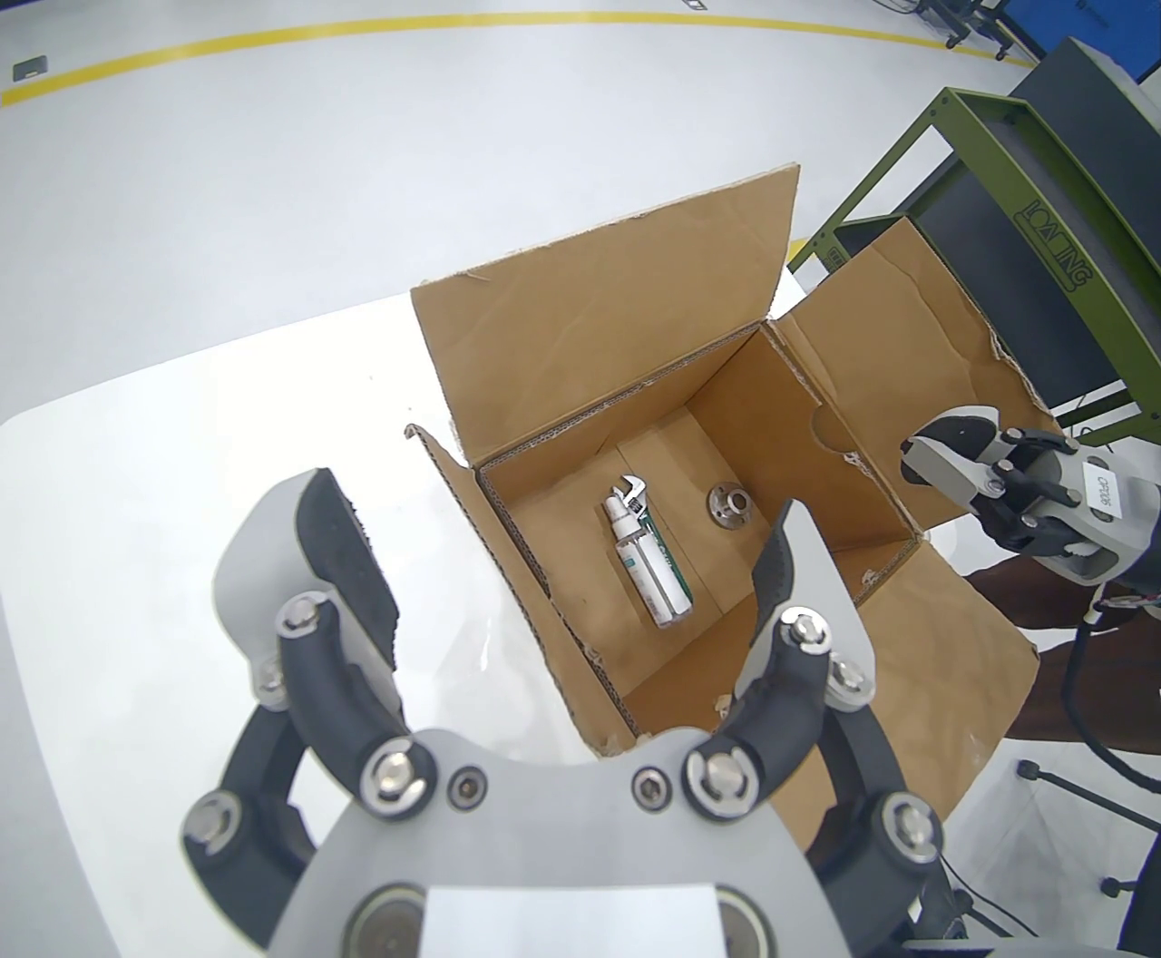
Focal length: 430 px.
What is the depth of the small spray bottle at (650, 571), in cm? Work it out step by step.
Actual size ≈ 13.9 cm
Edges: (608, 496), (677, 620)
Size in pixels = √((677 − 608)² + (620 − 496)²) = 142 px
Distance from the camera = focal length × actual size ÷ size in pixels = 430 × 13.9 ÷ 142 = 42.1 cm
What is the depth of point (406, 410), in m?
0.459
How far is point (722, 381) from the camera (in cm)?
46.5
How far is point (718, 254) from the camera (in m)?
0.305
